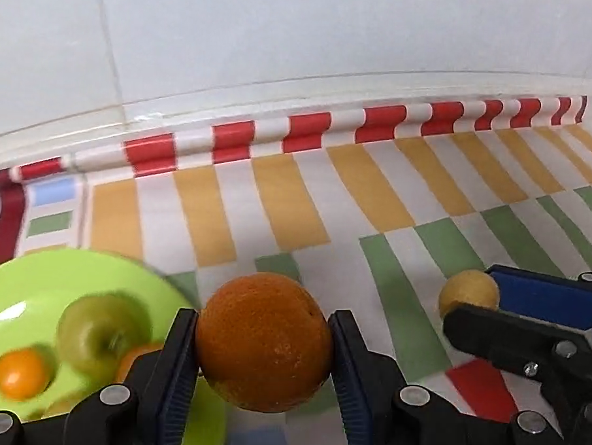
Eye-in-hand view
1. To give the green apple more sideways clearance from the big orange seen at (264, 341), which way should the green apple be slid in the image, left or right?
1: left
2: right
1
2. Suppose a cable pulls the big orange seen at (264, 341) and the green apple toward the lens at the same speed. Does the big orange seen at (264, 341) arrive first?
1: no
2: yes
2
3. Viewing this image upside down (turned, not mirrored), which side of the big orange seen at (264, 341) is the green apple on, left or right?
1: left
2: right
2
